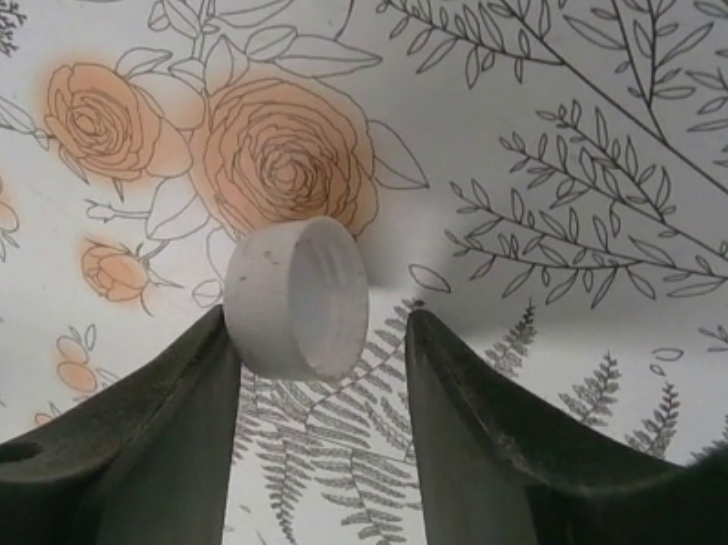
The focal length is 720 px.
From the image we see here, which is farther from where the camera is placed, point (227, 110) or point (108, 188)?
point (108, 188)

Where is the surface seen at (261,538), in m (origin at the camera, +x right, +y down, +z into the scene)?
(-0.030, 0.078, 0.215)

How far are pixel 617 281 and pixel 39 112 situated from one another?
12.2 cm

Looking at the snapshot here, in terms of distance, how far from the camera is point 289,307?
4.96 inches

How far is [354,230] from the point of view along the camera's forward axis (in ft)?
0.469

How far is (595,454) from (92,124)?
0.389ft

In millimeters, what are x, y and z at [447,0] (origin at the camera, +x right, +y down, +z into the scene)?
(13, -43, 112)

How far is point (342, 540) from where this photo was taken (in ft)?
0.665

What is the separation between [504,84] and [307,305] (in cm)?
5.2

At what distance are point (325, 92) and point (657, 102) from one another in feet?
0.181

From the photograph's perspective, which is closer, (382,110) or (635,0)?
(635,0)

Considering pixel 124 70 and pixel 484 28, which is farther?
pixel 124 70

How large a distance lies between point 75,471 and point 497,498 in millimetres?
39

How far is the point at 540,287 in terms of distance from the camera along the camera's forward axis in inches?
5.41

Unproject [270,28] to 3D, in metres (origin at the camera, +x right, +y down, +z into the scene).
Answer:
(-0.016, -0.043, 0.123)

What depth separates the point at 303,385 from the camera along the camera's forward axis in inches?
6.78

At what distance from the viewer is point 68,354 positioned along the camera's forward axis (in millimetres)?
193

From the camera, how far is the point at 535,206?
128 mm

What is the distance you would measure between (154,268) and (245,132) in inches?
1.83

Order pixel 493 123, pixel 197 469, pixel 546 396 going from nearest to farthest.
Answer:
pixel 197 469, pixel 493 123, pixel 546 396

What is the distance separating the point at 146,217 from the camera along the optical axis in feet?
0.516

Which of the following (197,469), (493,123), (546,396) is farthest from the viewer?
(546,396)

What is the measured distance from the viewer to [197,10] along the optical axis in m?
0.125
